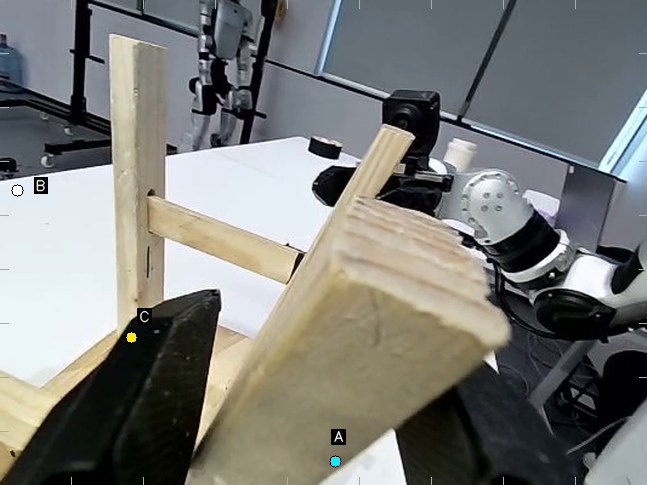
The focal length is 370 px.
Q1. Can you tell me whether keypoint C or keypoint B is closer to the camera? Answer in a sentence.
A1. Of keypoint C and keypoint B, nearest the camera position is keypoint C.

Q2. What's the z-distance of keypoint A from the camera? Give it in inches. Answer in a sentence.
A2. From where the picture was taken, keypoint A is about 2.5 inches away.

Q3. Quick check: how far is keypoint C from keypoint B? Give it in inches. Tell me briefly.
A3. Straight-line distance, keypoint C to keypoint B: 22.4 inches.

